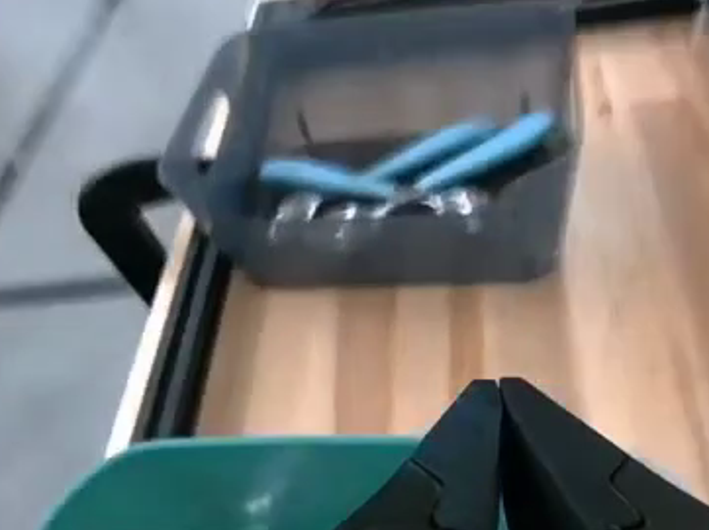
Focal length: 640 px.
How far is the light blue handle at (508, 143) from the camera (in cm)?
34.9
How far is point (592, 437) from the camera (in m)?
0.081
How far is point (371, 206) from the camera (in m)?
0.331
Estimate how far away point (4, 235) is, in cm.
167.9
